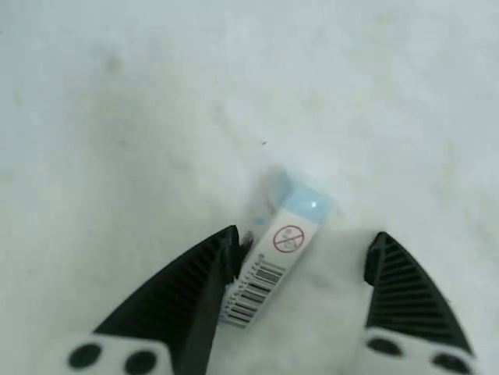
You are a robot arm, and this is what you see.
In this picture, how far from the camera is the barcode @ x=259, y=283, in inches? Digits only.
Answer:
5.3
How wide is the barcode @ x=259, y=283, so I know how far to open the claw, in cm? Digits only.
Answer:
1.1
